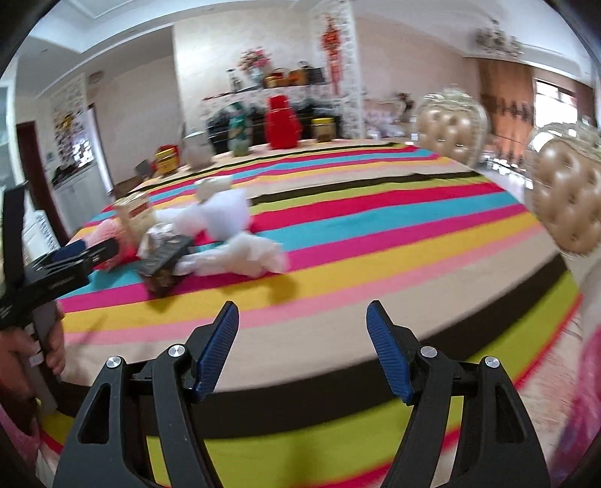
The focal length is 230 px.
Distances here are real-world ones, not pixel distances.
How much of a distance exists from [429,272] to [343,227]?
5.75 inches

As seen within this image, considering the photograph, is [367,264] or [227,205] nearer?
[367,264]

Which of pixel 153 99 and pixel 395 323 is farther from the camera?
pixel 153 99

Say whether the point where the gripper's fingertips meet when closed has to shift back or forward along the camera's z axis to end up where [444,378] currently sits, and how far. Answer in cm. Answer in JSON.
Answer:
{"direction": "back", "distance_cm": 7.2}

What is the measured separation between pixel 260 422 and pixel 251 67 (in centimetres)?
307.2

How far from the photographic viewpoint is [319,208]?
40.1cm

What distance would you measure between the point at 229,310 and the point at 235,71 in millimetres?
3083

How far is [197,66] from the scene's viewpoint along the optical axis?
1.943 meters

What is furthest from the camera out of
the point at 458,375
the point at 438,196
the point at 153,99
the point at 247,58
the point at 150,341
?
the point at 153,99

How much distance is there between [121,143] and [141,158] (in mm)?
542

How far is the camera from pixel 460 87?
3.121 metres

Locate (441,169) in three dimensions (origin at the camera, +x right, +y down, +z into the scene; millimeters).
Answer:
(412, -235, 572)

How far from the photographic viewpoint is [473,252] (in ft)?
0.845

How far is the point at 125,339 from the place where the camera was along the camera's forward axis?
0.611 ft

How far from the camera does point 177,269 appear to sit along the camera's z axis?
255 millimetres

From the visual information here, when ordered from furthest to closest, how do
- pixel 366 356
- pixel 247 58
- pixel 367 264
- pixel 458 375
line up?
pixel 247 58 → pixel 367 264 → pixel 366 356 → pixel 458 375

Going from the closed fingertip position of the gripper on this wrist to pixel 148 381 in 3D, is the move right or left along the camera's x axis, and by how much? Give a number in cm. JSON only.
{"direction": "left", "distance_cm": 5.7}

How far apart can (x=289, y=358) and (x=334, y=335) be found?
1.74 inches

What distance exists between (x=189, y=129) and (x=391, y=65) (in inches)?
126.05

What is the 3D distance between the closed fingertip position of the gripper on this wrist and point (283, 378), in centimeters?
7.3

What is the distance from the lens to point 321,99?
2430 millimetres

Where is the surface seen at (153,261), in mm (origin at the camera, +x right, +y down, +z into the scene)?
(-186, 17, 243)

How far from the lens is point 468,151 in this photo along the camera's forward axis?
890mm

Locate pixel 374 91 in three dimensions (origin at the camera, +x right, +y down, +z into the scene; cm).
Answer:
(109.7, -240.7, 285.3)

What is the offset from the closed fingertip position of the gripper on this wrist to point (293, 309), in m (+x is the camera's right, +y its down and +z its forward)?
(-0.011, 0.023, 0.090)

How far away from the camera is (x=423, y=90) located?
3002mm
